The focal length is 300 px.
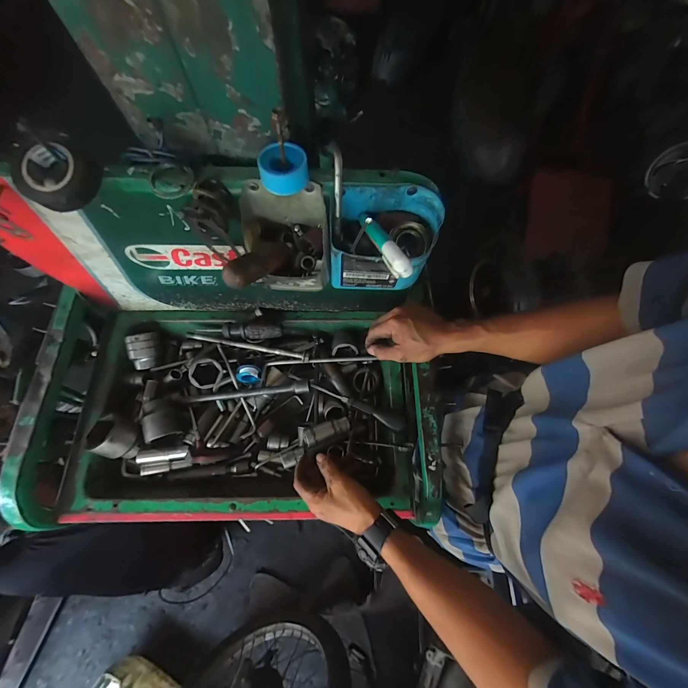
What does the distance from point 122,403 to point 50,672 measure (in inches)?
56.86

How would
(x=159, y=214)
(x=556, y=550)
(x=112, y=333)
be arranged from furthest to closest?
(x=112, y=333)
(x=159, y=214)
(x=556, y=550)

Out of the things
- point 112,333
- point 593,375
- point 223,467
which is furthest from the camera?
point 112,333

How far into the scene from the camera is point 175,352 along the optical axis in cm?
60.0

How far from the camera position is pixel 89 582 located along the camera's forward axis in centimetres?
74.7

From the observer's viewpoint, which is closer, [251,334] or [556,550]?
[556,550]

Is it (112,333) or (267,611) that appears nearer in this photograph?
(112,333)

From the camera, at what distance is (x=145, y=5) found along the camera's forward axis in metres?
0.20

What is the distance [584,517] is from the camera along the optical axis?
22.3 centimetres

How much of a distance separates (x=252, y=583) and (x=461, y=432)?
1.22 metres

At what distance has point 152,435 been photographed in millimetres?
482

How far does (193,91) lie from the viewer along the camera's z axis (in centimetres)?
25.4

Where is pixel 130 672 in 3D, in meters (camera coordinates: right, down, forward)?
(-0.730, 1.125, 1.032)

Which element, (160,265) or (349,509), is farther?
(160,265)

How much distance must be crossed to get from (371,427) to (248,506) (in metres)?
0.24

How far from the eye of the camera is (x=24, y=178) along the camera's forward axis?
0.27 m

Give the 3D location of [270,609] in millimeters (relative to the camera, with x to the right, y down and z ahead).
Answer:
(-286, 1028, 1168)

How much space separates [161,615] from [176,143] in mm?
1627

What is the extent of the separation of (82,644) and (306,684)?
0.87 m

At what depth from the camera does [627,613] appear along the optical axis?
185 millimetres

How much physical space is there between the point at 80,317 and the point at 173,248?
28.4cm

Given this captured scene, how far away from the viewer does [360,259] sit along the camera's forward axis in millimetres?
306

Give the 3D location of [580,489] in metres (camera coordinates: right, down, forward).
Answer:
(0.186, 0.115, 0.238)
